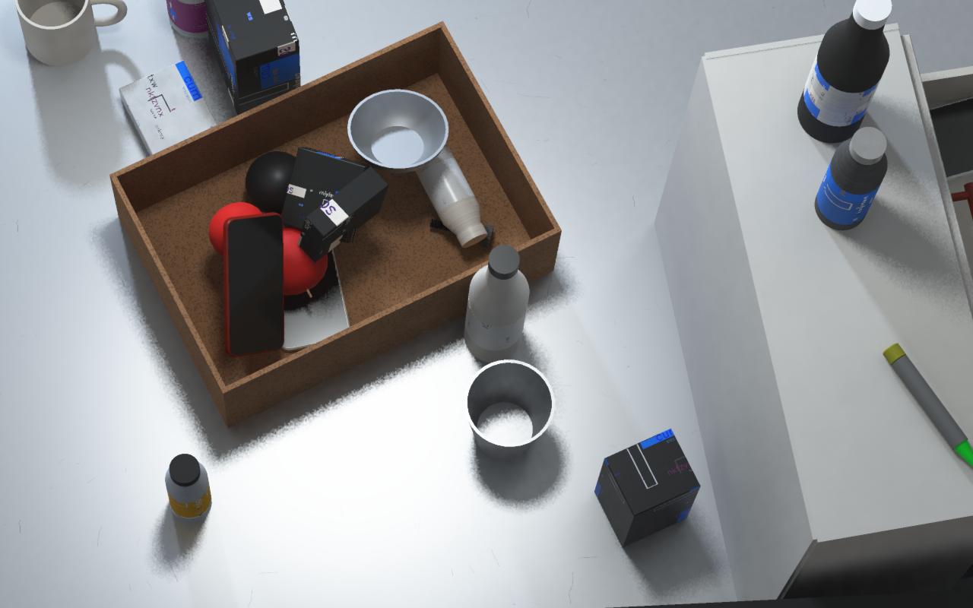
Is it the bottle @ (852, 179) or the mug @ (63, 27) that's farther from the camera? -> The mug, by depth.
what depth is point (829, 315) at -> Looks like 2.54 meters.
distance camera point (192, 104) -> 3.01 meters or so.
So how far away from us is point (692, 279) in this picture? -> Its depth is about 2.85 meters.
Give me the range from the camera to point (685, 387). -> About 2.96 meters from the camera.
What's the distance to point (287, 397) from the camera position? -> I'd estimate 2.93 meters.
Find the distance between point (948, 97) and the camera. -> It's 2.79 meters away.
